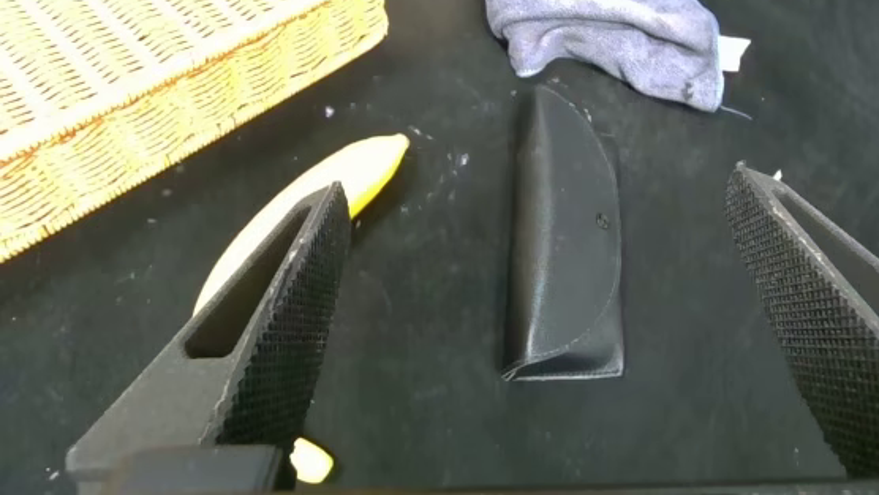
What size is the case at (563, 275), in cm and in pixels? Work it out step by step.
Actual size ≈ 16.9 cm
Edges: (563, 97), (563, 378)
Size in pixels = 378 − 97 = 281 px
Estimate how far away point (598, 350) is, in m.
0.28
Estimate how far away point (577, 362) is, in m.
0.28
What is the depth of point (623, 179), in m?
0.35
